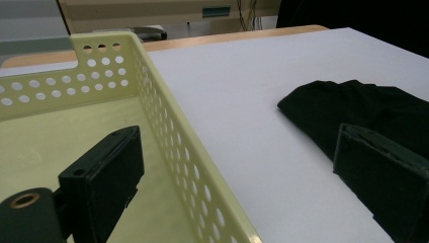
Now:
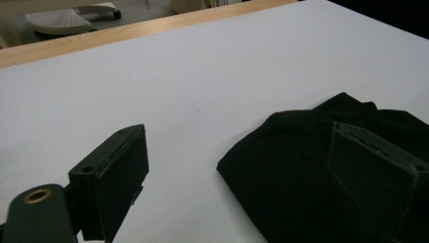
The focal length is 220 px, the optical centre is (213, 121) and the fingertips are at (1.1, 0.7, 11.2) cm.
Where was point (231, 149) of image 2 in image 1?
[286, 95]
